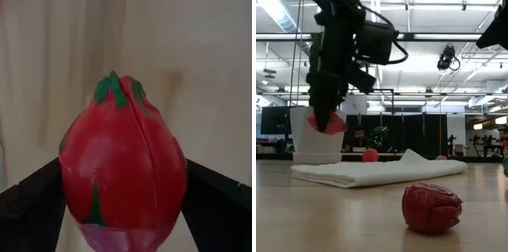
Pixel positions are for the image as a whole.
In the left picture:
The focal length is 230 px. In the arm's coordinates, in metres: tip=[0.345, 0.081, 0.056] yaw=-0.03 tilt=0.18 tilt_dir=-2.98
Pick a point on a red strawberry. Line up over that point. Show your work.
Red strawberry: at (123, 164)
Where the gripper would land: (120, 167)
Error right in the image ≈ 0.003 m
Error up in the image ≈ 0.021 m
Image right, in the arm's axes = (cos(yaw), sin(yaw)) = (cos(-0.03), sin(-0.03)) = (1.000, -0.030)
Image up, in the arm's axes = (-sin(yaw), cos(yaw)) = (0.030, 1.000)
Move = error right · image right + error up · image up = 0.003 · (1.000, -0.030) + 0.021 · (0.030, 1.000) = (0.004, 0.021) m
New position = tip + move = (0.345, 0.081) + (0.004, 0.021) = (0.349, 0.102) m
Length of the move = √(0.004² + 0.021²) = 0.021 m
Lined up before the move (within 0.02 m)? 0.021 ≥ 0.02, so no
